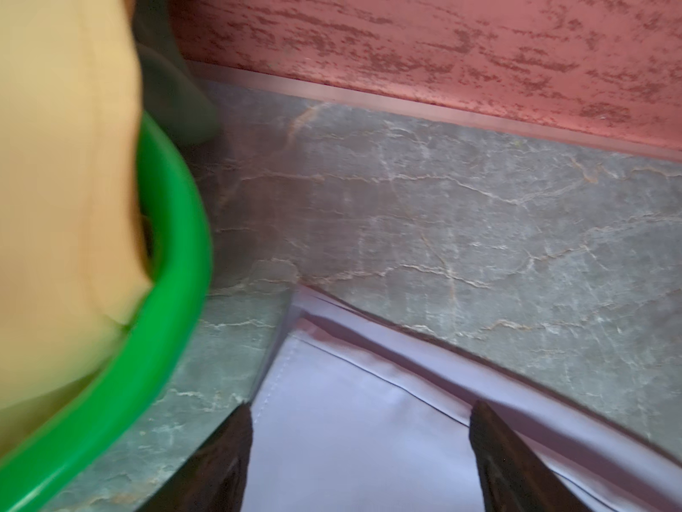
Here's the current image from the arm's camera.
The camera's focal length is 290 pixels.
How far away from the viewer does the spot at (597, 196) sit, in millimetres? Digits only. 233
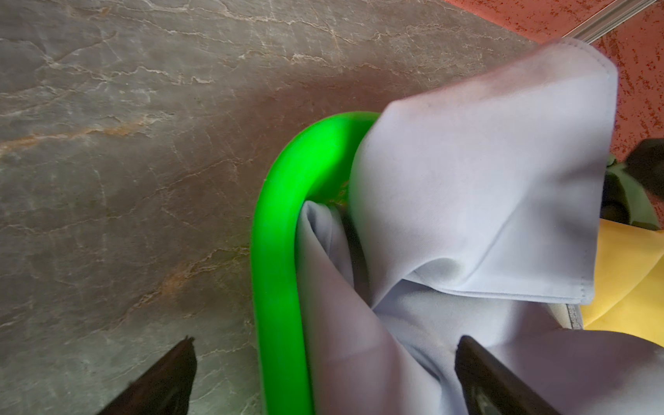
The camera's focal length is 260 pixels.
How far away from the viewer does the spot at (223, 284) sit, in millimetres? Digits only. 174
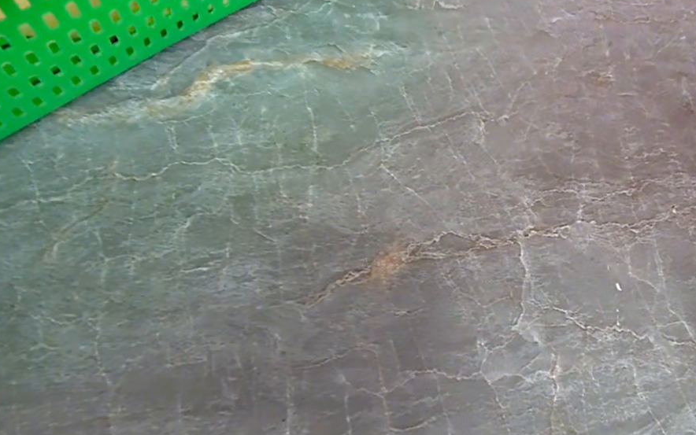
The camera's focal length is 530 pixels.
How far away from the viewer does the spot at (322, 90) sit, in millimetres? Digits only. 268
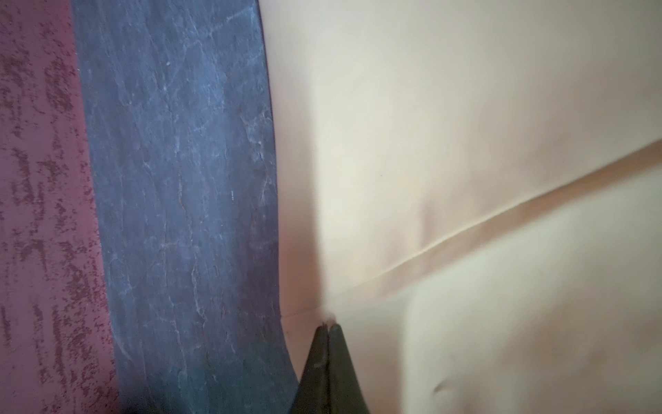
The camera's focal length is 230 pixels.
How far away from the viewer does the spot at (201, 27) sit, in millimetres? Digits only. 161
